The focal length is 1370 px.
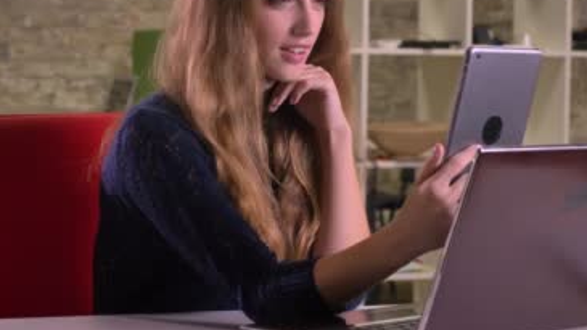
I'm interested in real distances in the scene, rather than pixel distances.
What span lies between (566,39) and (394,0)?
377 cm

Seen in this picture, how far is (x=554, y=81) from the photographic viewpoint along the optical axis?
5328mm

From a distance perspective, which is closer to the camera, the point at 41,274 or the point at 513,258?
the point at 513,258

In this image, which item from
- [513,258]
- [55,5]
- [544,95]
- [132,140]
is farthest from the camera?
[55,5]

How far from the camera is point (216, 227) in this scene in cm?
186

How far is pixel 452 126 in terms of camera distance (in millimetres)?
1810

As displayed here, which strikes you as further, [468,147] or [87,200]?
[87,200]

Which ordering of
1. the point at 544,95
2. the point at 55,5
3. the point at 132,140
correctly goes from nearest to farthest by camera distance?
the point at 132,140 → the point at 544,95 → the point at 55,5

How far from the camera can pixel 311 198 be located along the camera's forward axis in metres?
2.29

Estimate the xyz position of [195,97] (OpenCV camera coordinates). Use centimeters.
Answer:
(-15, -10, 207)

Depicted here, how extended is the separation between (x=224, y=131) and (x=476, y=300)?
656 mm

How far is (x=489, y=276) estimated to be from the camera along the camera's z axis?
1517 mm

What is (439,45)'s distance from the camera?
5073 millimetres

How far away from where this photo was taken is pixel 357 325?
173 cm

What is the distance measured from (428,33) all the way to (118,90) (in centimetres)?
361

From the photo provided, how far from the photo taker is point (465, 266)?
1479 mm

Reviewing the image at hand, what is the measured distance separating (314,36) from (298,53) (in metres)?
0.04

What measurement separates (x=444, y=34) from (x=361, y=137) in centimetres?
54

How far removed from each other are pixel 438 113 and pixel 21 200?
3.39m

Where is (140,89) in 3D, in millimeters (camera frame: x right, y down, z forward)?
(-772, -383, 6940)

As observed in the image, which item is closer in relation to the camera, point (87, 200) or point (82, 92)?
point (87, 200)

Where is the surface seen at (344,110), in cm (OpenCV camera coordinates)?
(9, -9, 235)

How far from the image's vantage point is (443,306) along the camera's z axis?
4.91 feet
